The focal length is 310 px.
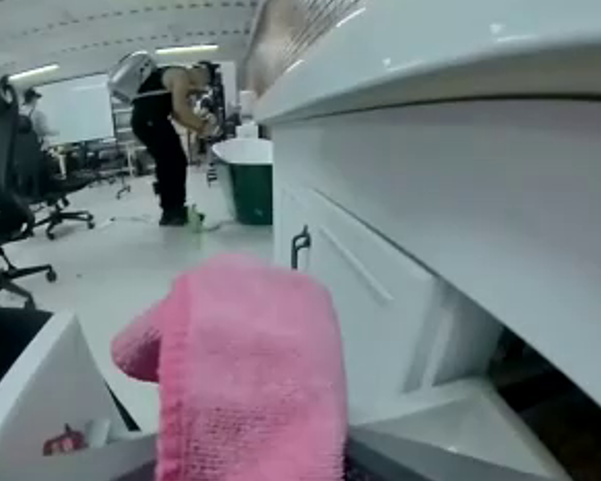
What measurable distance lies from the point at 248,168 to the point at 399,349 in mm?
2375

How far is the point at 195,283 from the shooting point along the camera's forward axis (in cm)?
9.7

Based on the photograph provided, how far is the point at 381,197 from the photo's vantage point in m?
0.234

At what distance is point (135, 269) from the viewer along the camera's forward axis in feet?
6.368

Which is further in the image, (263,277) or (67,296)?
(67,296)

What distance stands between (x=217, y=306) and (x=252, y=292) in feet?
0.045

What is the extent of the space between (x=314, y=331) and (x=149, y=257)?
228.6 cm

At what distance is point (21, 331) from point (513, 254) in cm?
45.7

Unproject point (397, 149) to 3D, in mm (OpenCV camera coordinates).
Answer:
(64, -60, 201)

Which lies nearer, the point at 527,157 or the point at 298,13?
the point at 527,157

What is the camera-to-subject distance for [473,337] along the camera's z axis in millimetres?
187

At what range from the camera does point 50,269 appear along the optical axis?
5.877 ft

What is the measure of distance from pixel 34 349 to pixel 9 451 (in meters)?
0.050

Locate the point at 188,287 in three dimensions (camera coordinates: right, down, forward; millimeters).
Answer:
(-36, 15, 95)

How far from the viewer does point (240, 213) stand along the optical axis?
262.2 cm

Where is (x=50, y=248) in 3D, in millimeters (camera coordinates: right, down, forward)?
(-2239, 34, 2320)

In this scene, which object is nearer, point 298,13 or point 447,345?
point 447,345

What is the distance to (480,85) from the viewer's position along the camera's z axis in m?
0.104

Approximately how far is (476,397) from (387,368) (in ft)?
0.219

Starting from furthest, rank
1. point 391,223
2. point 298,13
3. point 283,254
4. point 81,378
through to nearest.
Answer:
1. point 298,13
2. point 283,254
3. point 391,223
4. point 81,378

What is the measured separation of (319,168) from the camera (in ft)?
1.283

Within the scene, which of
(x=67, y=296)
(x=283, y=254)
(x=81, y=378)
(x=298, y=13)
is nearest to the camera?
(x=81, y=378)

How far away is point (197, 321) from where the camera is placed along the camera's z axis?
0.082 m
